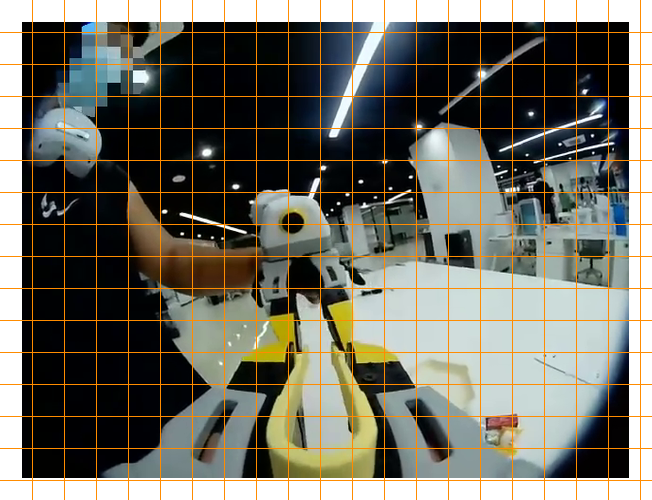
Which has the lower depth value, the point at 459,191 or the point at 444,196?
The point at 459,191

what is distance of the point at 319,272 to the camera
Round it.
0.2 m

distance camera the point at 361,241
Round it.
5.6 m

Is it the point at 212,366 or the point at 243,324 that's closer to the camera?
The point at 212,366

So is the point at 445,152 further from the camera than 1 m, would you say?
Yep

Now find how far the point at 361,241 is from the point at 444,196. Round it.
3.1 m

